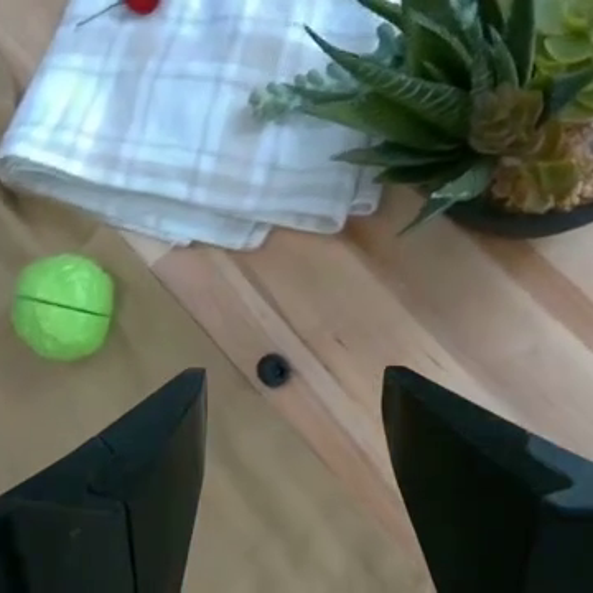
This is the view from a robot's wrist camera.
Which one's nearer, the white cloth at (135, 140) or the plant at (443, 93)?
plant
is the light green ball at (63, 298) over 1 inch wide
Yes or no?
yes
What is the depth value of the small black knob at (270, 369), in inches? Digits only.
9.8
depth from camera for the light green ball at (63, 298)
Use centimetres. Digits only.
25.0
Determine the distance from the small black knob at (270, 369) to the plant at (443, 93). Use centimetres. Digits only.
13.6
